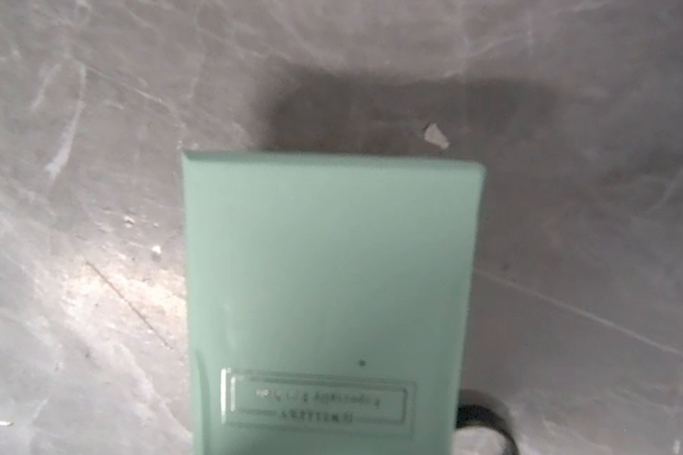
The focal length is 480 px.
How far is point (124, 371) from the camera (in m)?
0.129
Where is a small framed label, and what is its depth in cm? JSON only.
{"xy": [288, 401], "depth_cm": 8.4}
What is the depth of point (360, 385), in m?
0.083
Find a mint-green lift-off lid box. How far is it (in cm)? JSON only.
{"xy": [349, 318], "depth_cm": 8.0}
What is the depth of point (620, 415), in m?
0.122
